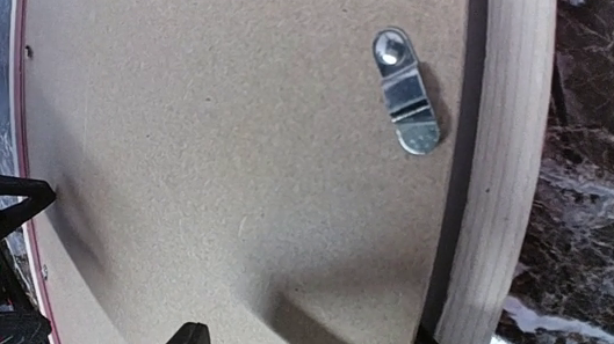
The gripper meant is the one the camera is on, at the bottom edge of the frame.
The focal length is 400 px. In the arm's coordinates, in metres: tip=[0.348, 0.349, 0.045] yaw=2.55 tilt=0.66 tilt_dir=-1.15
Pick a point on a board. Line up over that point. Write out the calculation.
Board: pixel (230, 93)
Where the gripper would land: (316, 329)
Gap right in the image ≈ -0.029 m
Gap up in the image ≈ 0.063 m
Image right, in the arm's axes = (cos(yaw), sin(yaw)) = (cos(2.55), sin(2.55)) = (-0.830, 0.558)
Image up, in the arm's axes = (-sin(yaw), cos(yaw)) = (-0.558, -0.830)
Move = gap right × image right + gap up × image up = -0.029 × (-0.830, 0.558) + 0.063 × (-0.558, -0.830) = (-0.011, -0.068) m
Goal = tip + move = (0.348, 0.349) + (-0.011, -0.068) = (0.337, 0.281) m
Distance to move = √((-0.011)² + (-0.068)²) = 0.069 m
Lined up already (within 0.02 m)? 0.069 ≥ 0.02, so no
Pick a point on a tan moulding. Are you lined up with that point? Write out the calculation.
Tan moulding: pixel (510, 93)
Where the gripper would land: (316, 329)
Gap right in the image ≈ 0.043 m
Gap up in the image ≈ 0.063 m
Image right, in the arm's axes = (cos(yaw), sin(yaw)) = (cos(2.55), sin(2.55)) = (-0.830, 0.558)
Image up, in the arm's axes = (-sin(yaw), cos(yaw)) = (-0.558, -0.830)
Move = gap right × image right + gap up × image up = 0.043 × (-0.830, 0.558) + 0.063 × (-0.558, -0.830) = (-0.071, -0.028) m
Goal = tip + move = (0.348, 0.349) + (-0.071, -0.028) = (0.277, 0.321) m
Distance to move = √((-0.071)² + (-0.028)²) = 0.076 m
Lined up (within 0.02 m)? 0.076 ≥ 0.02, so no
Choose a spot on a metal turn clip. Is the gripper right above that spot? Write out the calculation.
Metal turn clip: pixel (406, 105)
Where the gripper would land: (316, 329)
Gap right in the image ≈ 0.023 m
Gap up in the image ≈ 0.060 m
Image right, in the arm's axes = (cos(yaw), sin(yaw)) = (cos(2.55), sin(2.55)) = (-0.830, 0.558)
Image up, in the arm's axes = (-sin(yaw), cos(yaw)) = (-0.558, -0.830)
Move = gap right × image right + gap up × image up = 0.023 × (-0.830, 0.558) + 0.060 × (-0.558, -0.830) = (-0.053, -0.037) m
Goal = tip + move = (0.348, 0.349) + (-0.053, -0.037) = (0.295, 0.312) m
Distance to move = √((-0.053)² + (-0.037)²) = 0.065 m
Lined up (within 0.02 m)? 0.065 ≥ 0.02, so no
